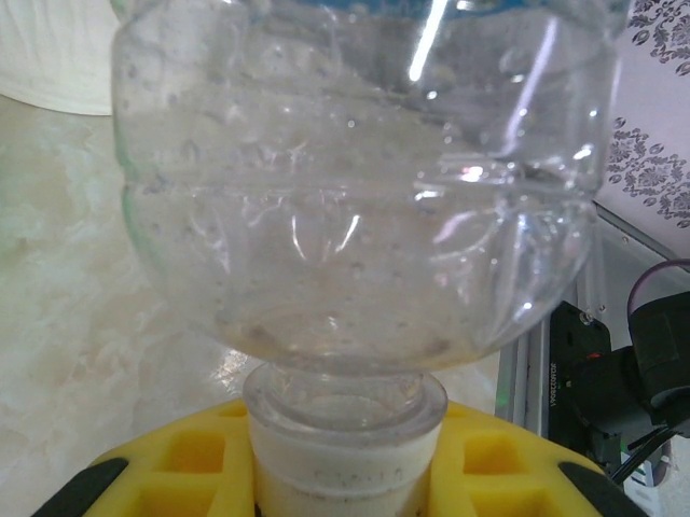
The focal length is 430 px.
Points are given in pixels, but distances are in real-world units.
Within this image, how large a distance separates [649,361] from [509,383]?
109 millimetres

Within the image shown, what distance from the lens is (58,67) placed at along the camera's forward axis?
11.37 inches

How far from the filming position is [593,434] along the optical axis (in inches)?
13.80

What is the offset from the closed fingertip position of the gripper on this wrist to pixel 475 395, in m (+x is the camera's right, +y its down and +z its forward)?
(0.112, 0.075, 0.251)

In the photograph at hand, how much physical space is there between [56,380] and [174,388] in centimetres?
6.3

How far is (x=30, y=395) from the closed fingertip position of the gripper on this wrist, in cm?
22.0

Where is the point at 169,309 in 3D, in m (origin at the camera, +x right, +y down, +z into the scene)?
(-0.112, 0.032, 0.282)

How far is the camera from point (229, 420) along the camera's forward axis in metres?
0.076

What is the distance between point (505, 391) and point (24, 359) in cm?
35.0

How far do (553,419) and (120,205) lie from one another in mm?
390

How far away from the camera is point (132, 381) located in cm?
25.2

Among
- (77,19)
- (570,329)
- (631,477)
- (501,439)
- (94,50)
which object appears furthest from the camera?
(570,329)

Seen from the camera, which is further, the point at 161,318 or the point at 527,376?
the point at 527,376

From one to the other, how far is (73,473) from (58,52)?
0.262 m

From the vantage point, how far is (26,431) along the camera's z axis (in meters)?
0.221

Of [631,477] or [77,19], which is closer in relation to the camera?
[77,19]

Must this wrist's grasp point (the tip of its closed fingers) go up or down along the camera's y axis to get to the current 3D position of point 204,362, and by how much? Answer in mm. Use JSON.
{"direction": "down", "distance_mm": 31}

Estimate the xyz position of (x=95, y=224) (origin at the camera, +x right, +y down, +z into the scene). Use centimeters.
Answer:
(-16.7, -2.6, 29.1)

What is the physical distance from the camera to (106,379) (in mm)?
247

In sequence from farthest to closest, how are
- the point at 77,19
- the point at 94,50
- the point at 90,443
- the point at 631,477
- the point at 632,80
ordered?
the point at 632,80 → the point at 631,477 → the point at 94,50 → the point at 77,19 → the point at 90,443

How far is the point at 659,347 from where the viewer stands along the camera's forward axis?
29.4cm

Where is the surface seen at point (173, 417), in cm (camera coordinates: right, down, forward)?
(-9.8, 9.3, 25.1)

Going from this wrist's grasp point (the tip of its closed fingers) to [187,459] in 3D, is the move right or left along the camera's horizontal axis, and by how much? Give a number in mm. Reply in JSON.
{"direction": "left", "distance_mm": 25}

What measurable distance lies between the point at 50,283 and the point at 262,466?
0.263m

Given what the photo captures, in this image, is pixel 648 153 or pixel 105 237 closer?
pixel 105 237

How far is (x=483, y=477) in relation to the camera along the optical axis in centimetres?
6.0

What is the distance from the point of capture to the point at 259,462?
0.061 m
